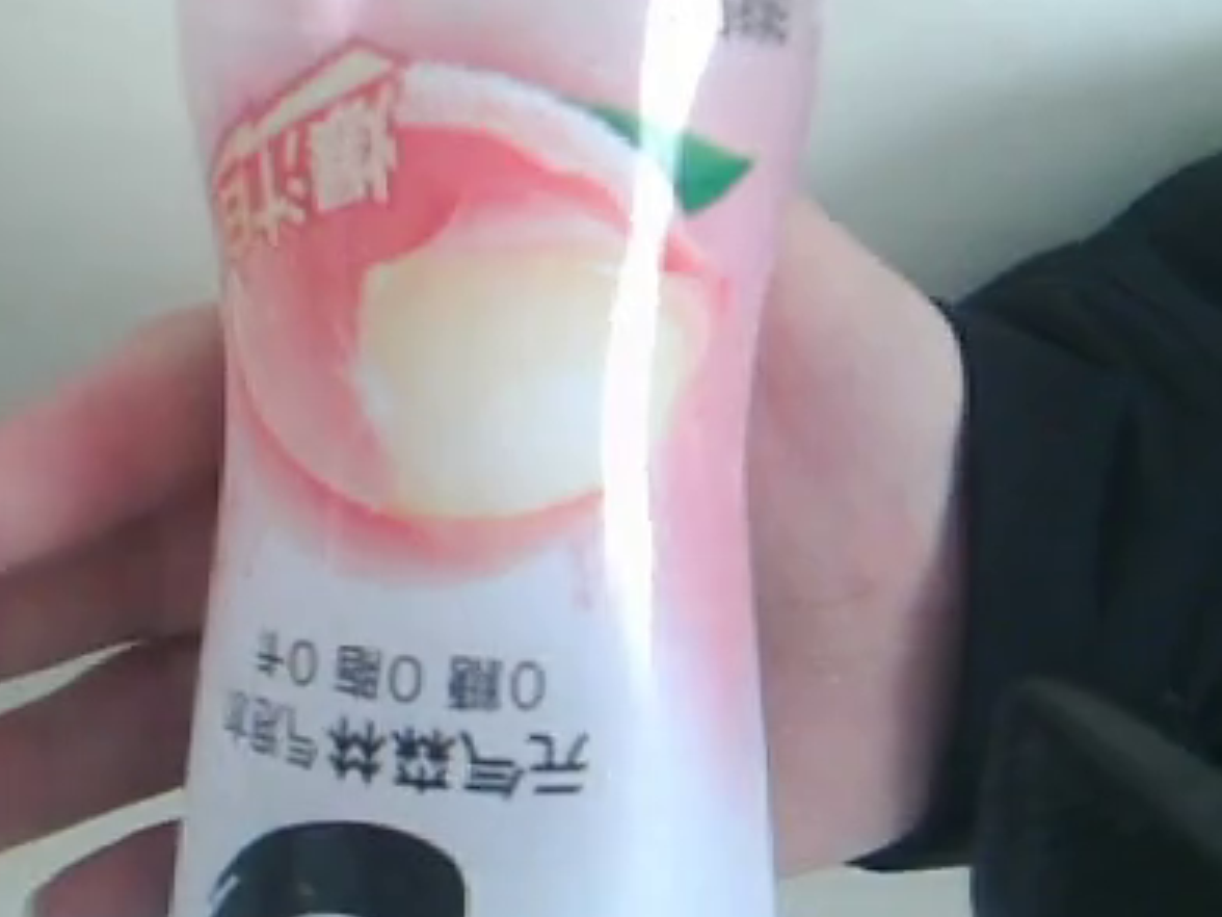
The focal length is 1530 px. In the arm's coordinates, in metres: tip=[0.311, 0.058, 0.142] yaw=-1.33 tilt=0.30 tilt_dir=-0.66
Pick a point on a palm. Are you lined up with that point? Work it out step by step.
Palm: at (60, 519)
Going straight down, the gripper lands at: (444, 795)
Offset right in the picture ≈ -0.028 m
Offset up in the picture ≈ 0.009 m
Picture right, in the arm's axes = (cos(yaw), sin(yaw)) = (cos(-1.33), sin(-1.33)) = (0.238, -0.971)
Picture up, in the arm's axes = (-sin(yaw), cos(yaw)) = (0.971, 0.238)
Move = offset right × picture right + offset up × picture up = -0.028 × (0.238, -0.971) + 0.009 × (0.971, 0.238) = (0.002, 0.029) m
Goal = tip + move = (0.311, 0.058) + (0.002, 0.029) = (0.313, 0.087) m
Distance to move = √(0.002² + 0.029²) = 0.029 m
Lined up (within 0.02 m)? 0.029 ≥ 0.02, so no
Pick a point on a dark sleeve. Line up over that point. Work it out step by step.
Dark sleeve: at (1211, 485)
Going straight down, the gripper lands at: (444, 795)
Offset right in the picture ≈ 0.111 m
Offset up in the picture ≈ 0.009 m
Picture right, in the arm's axes = (cos(yaw), sin(yaw)) = (cos(-1.33), sin(-1.33)) = (0.238, -0.971)
Picture up, in the arm's axes = (-sin(yaw), cos(yaw)) = (0.971, 0.238)
Move = offset right × picture right + offset up × picture up = 0.111 × (0.238, -0.971) + 0.009 × (0.971, 0.238) = (0.035, -0.106) m
Goal = tip + move = (0.311, 0.058) + (0.035, -0.106) = (0.346, -0.048) m
Distance to move = √(0.035² + (-0.106)²) = 0.112 m
Lined up already (within 0.02 m)? 0.112 ≥ 0.02, so no
